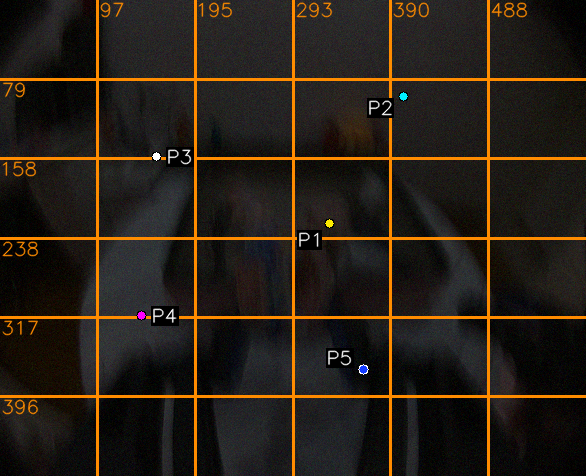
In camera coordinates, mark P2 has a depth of 972 millimeters.
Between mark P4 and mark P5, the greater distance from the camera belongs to mark P4.
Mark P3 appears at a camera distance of 920 millimeters.
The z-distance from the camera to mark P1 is 217 millimeters.
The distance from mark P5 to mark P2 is 1412 millimeters.
